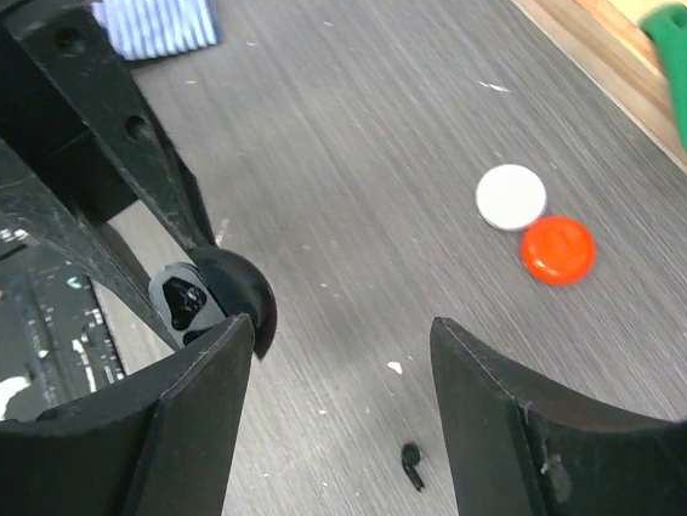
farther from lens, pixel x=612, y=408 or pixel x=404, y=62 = pixel x=404, y=62
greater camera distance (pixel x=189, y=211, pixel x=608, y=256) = pixel x=608, y=256
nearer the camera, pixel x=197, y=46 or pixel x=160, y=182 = pixel x=160, y=182
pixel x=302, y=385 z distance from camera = 13.9 in
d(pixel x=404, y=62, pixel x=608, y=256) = 8.9 in
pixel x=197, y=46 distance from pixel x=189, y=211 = 12.5 in
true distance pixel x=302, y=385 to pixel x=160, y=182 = 8.7 in
